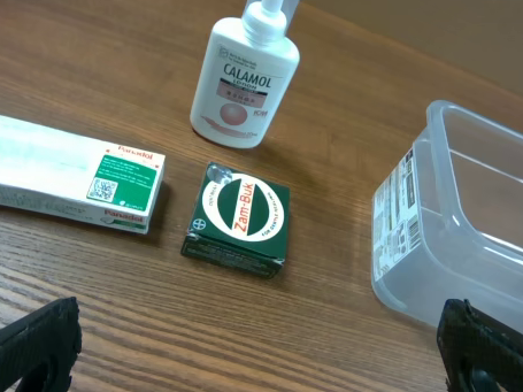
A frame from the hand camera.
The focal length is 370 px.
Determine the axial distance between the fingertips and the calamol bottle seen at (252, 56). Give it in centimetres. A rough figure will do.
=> 18
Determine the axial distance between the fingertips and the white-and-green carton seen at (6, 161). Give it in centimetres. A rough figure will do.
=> 12
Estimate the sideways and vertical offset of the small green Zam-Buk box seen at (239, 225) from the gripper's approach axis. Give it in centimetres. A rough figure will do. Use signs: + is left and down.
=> (1, 5)
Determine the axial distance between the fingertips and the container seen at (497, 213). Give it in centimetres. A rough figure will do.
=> 21
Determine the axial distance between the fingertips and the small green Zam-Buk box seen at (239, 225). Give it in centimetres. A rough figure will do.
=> 13
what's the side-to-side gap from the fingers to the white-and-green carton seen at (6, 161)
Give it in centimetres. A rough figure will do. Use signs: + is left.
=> 14
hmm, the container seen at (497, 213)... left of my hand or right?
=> right
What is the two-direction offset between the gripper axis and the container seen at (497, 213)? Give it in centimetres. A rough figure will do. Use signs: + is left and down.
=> (-21, 9)
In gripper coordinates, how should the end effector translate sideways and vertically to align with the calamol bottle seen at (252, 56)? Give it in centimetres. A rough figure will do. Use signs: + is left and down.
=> (1, -4)
